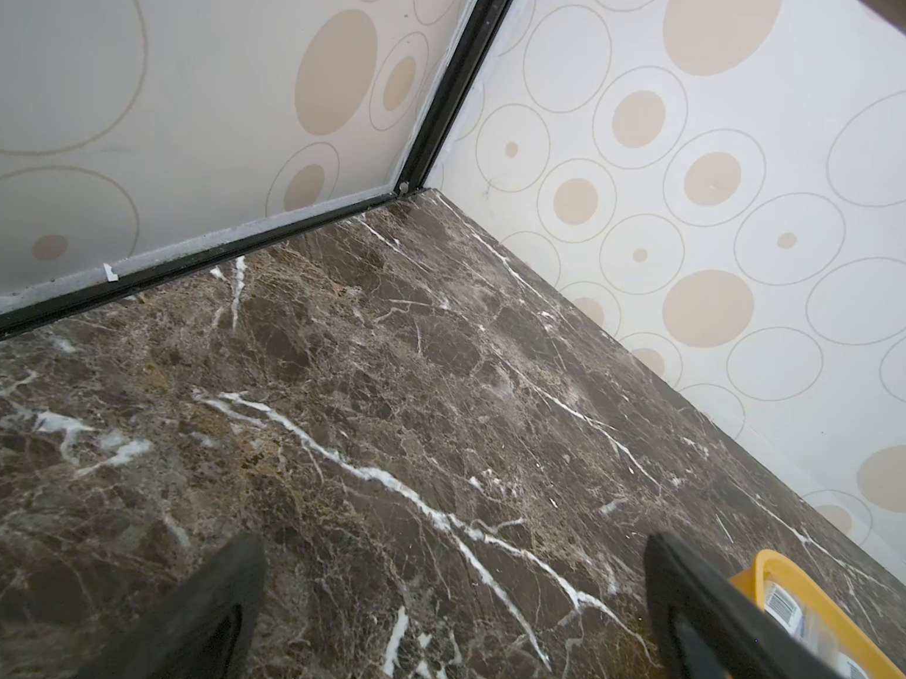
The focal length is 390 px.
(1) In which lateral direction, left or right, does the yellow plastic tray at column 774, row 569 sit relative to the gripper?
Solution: It's right for the yellow plastic tray at column 774, row 569.
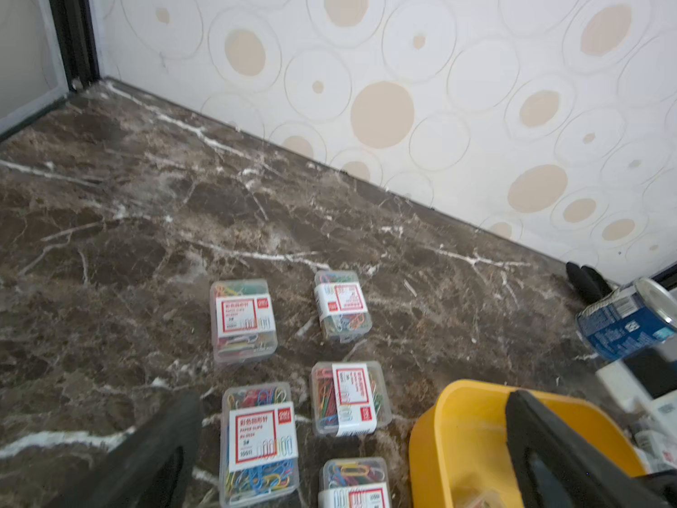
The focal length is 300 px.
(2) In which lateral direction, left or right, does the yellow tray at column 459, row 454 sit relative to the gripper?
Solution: It's right for the yellow tray at column 459, row 454.
